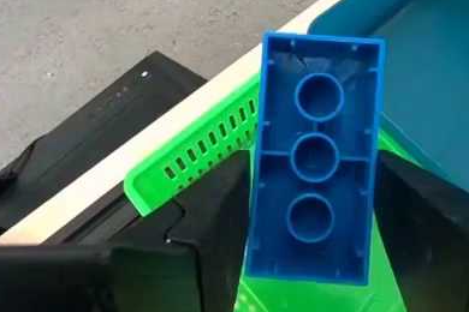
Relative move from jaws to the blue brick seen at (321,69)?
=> It needs 0.001 m to the right, 0.027 m up and 0.008 m forward.
